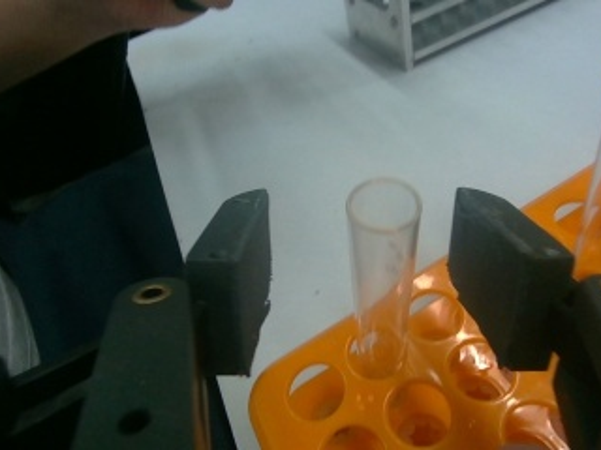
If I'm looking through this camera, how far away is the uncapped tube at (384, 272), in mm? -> 86 millimetres, roughly.
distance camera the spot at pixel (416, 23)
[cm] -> The camera is 32 centimetres from the spot at pixel (416, 23).
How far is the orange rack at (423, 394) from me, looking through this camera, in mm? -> Roughly 118 millimetres from the viewpoint.
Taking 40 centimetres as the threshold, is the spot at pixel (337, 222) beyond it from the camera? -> No.
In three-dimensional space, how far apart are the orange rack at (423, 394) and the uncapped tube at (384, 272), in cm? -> 5 centimetres
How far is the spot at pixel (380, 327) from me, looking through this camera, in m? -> Somewhere near 0.10 metres.
